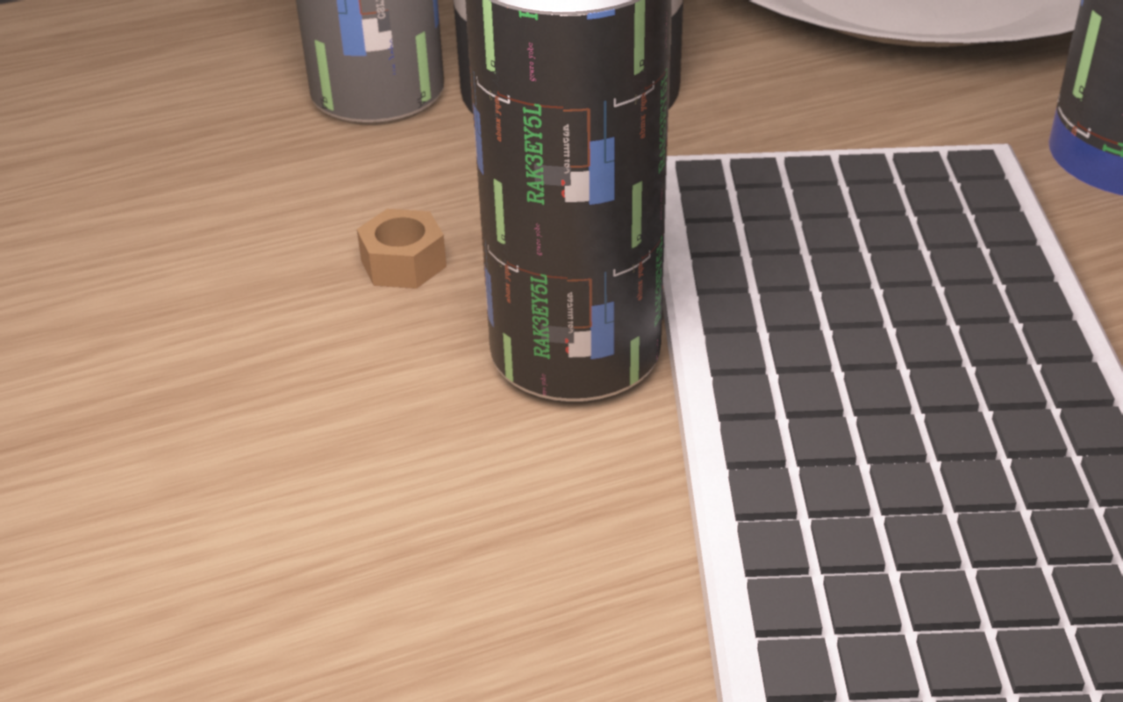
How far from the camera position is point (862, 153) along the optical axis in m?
0.51

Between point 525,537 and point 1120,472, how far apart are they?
0.16 meters

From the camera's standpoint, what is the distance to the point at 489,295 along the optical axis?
42.4 cm

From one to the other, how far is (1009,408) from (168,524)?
23.6 centimetres

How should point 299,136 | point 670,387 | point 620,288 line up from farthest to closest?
point 299,136 > point 670,387 > point 620,288

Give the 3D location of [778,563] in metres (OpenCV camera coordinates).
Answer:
(0.054, 0.053, 0.360)

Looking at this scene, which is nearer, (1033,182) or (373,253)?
(373,253)

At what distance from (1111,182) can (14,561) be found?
379 millimetres

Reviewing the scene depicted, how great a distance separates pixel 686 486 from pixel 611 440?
0.03 metres

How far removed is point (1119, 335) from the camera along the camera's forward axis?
0.45 metres

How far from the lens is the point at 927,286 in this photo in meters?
0.44

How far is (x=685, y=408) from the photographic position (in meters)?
0.41

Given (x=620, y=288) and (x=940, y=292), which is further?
(x=940, y=292)

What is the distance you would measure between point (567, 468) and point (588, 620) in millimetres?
56

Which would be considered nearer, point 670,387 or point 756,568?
point 756,568

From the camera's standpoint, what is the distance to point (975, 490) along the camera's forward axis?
14.86 inches

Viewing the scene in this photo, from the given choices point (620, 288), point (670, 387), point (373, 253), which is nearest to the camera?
point (620, 288)

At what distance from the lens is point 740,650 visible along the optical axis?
0.34 m

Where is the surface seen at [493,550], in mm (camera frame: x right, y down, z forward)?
(-18, 54, 388)

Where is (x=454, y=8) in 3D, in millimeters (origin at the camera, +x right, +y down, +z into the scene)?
(-40, -130, 546)

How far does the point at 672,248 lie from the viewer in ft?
1.53

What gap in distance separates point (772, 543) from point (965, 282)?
13.0cm

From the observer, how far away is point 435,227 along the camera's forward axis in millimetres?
480
